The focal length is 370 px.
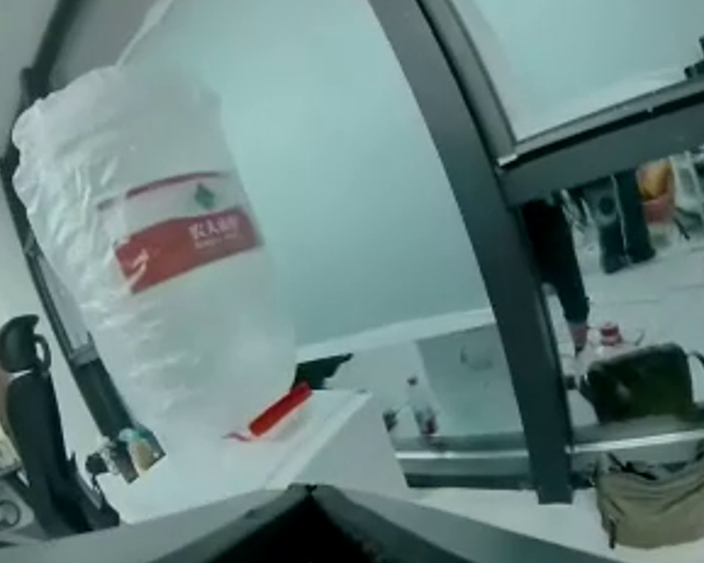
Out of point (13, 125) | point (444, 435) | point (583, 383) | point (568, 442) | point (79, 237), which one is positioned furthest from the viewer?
point (13, 125)

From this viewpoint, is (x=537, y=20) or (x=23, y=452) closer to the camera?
(x=537, y=20)

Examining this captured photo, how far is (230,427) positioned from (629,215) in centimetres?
77.9

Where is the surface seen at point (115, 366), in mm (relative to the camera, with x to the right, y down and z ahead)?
(-271, 97, 364)

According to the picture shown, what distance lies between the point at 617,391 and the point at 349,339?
2.332ft

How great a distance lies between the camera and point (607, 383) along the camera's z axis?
839 millimetres

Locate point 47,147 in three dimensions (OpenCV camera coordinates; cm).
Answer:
(-31.8, -15.0, 30.5)

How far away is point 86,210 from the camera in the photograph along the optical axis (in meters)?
0.325

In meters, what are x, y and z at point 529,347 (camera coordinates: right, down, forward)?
(0.334, 0.119, 0.655)

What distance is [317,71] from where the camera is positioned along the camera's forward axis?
784mm

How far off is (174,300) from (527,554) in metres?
0.364

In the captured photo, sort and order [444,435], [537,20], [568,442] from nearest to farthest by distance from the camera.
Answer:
[537,20] → [568,442] → [444,435]

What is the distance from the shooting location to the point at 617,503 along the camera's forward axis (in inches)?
19.39

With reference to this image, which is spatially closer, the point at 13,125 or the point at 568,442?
the point at 568,442

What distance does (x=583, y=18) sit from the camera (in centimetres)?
53.1

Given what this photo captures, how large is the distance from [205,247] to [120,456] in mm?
1765

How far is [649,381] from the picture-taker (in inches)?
30.63

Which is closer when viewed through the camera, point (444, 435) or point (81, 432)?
point (444, 435)

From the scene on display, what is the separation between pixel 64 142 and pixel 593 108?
0.772m

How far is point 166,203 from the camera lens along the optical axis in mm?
350

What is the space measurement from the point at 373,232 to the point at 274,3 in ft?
2.046

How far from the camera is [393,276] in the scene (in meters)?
0.850

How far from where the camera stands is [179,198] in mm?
358
